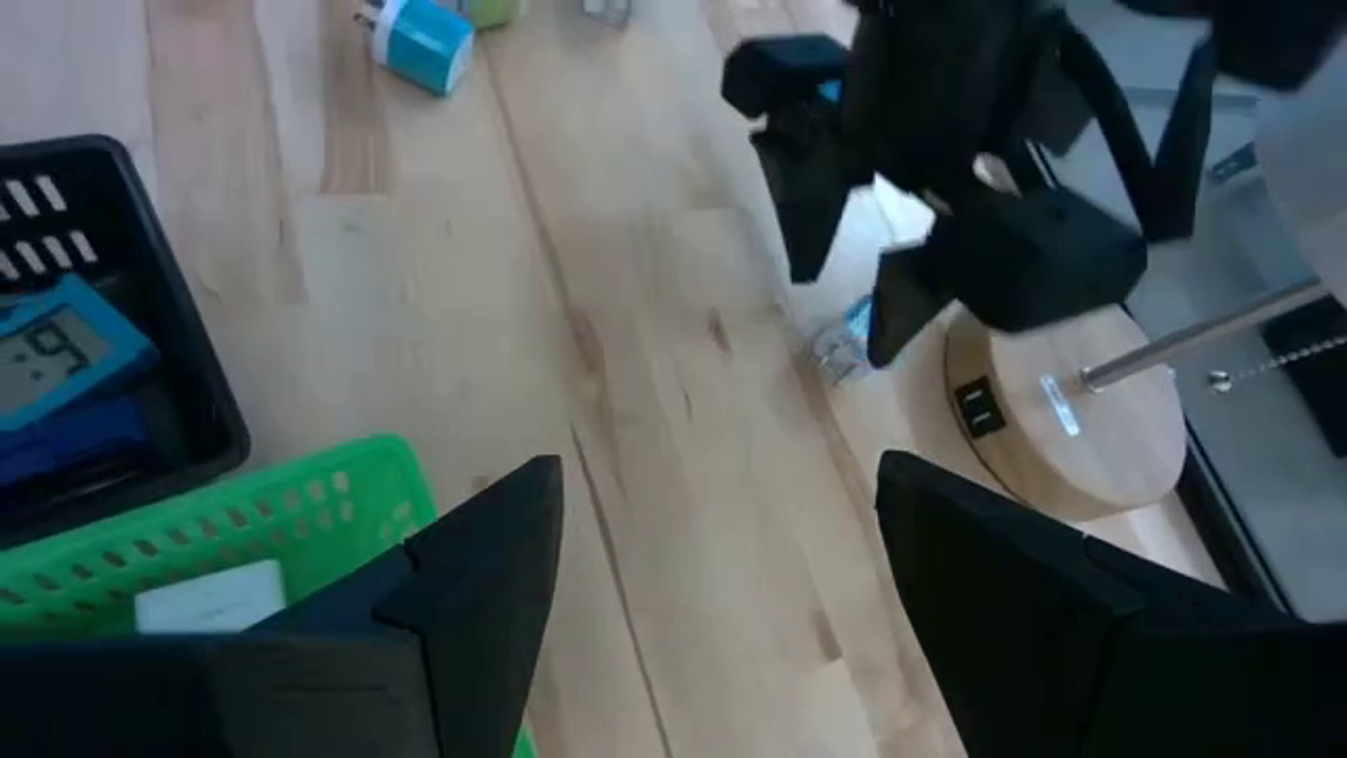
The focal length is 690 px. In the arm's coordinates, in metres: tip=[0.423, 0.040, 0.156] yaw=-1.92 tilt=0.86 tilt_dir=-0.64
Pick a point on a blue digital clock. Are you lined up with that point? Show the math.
Blue digital clock: at (72, 346)
Where the gripper would land, going straight down: (553, 611)
Gap right in the image ≈ -0.162 m
Gap up in the image ≈ 0.069 m
Image right, in the arm's axes = (cos(yaw), sin(yaw)) = (cos(-1.92), sin(-1.92)) = (-0.342, -0.940)
Image up, in the arm's axes = (-sin(yaw), cos(yaw)) = (0.940, -0.342)
Move = gap right × image right + gap up × image up = -0.162 × (-0.342, -0.940) + 0.069 × (0.940, -0.342) = (0.120, 0.129) m
Target = tip + move = (0.423, 0.040) + (0.120, 0.129) = (0.543, 0.169) m
Distance to move = √(0.120² + 0.129²) = 0.176 m
Lined up (within 0.02 m)? 0.176 ≥ 0.02, so no
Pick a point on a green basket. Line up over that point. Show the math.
Green basket: at (320, 512)
Where the gripper would land, going straight down: (553, 611)
Gap right in the image ≈ -0.080 m
Gap up in the image ≈ 0.022 m
Image right, in the arm's axes = (cos(yaw), sin(yaw)) = (cos(-1.92), sin(-1.92)) = (-0.342, -0.940)
Image up, in the arm's axes = (-sin(yaw), cos(yaw)) = (0.940, -0.342)
Move = gap right × image right + gap up × image up = -0.080 × (-0.342, -0.940) + 0.022 × (0.940, -0.342) = (0.048, 0.068) m
Target = tip + move = (0.423, 0.040) + (0.048, 0.068) = (0.471, 0.108) m
Distance to move = √(0.048² + 0.068²) = 0.083 m
Lined up before the move (within 0.02 m)? 0.083 ≥ 0.02, so no
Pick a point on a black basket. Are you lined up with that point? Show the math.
Black basket: at (81, 230)
Where the gripper would land, going straight down: (553, 611)
Gap right in the image ≈ -0.168 m
Gap up in the image ≈ 0.105 m
Image right, in the arm's axes = (cos(yaw), sin(yaw)) = (cos(-1.92), sin(-1.92)) = (-0.342, -0.940)
Image up, in the arm's axes = (-sin(yaw), cos(yaw)) = (0.940, -0.342)
Move = gap right × image right + gap up × image up = -0.168 × (-0.342, -0.940) + 0.105 × (0.940, -0.342) = (0.156, 0.122) m
Target = tip + move = (0.423, 0.040) + (0.156, 0.122) = (0.579, 0.162) m
Distance to move = √(0.156² + 0.122²) = 0.198 m
Lined up (within 0.02 m)? 0.198 ≥ 0.02, so no
